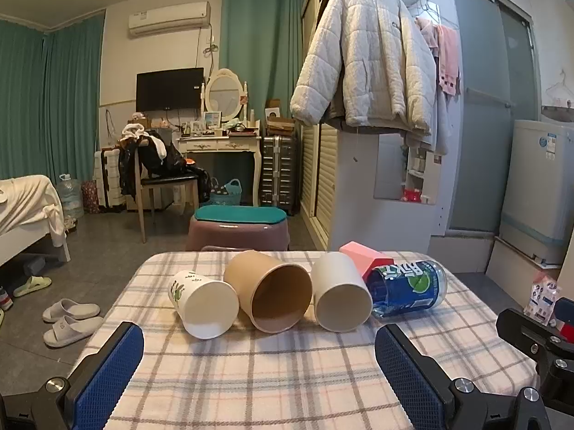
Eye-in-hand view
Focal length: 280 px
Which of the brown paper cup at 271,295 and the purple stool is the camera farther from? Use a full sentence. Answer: In this photo, of the brown paper cup at 271,295 and the purple stool, the more distant one is the purple stool.
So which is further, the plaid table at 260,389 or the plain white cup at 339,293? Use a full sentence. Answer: Of the plaid table and the plain white cup at 339,293, the one farther from the camera is the plain white cup.
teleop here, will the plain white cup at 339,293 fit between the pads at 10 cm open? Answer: yes
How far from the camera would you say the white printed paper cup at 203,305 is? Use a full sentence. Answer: The white printed paper cup at 203,305 lies at roughly 30.6 cm from the camera.
